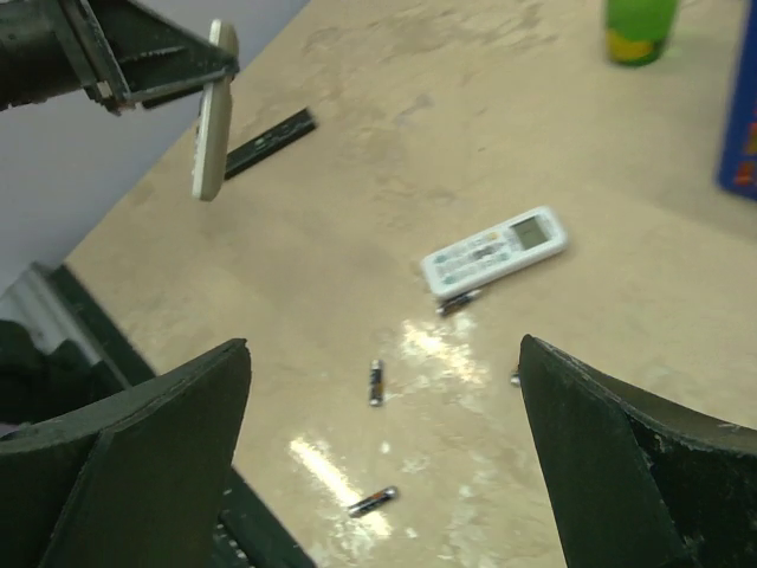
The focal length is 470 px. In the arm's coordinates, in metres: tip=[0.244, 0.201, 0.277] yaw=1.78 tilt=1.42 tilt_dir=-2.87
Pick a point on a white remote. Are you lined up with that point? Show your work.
White remote: at (529, 237)
Spot straight below the gripper: (505, 474)
Error right in the image ≈ 0.050 m
Error up in the image ≈ 0.197 m
Image right, in the arm's axes = (cos(yaw), sin(yaw)) = (cos(1.78), sin(1.78)) = (-0.208, 0.978)
Image up, in the arm's axes = (-sin(yaw), cos(yaw)) = (-0.978, -0.208)
Move = error right * image right + error up * image up = 0.050 * (-0.208, 0.978) + 0.197 * (-0.978, -0.208) = (-0.203, 0.008) m
New position = tip + move = (0.244, 0.201) + (-0.203, 0.008) = (0.041, 0.209) m
Distance to move = sqrt((-0.203)^2 + 0.008^2) = 0.203 m
Lined up (within 0.02 m)? 0.203 >= 0.02, so no
